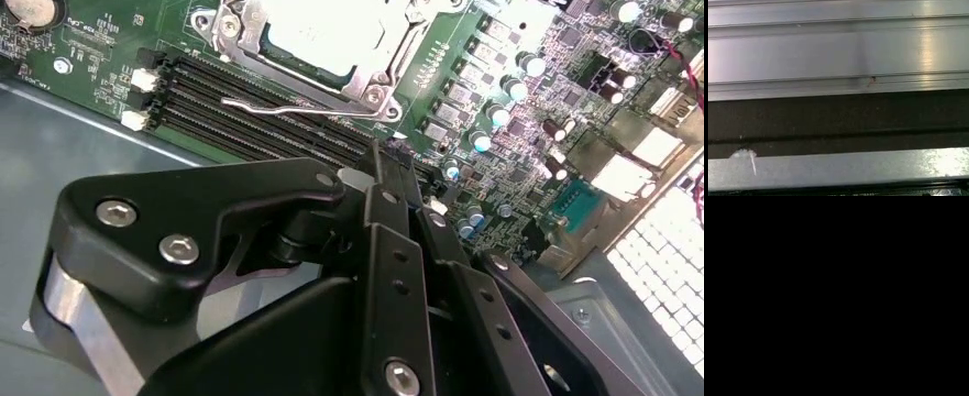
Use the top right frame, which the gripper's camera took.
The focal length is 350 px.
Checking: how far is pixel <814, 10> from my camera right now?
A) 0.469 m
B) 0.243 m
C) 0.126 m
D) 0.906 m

B

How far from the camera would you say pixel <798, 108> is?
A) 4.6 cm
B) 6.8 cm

B

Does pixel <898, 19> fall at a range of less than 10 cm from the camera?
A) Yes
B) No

B

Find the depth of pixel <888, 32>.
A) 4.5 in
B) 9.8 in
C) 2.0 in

B

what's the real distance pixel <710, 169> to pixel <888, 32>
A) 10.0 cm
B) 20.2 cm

B

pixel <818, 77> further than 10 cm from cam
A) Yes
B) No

A

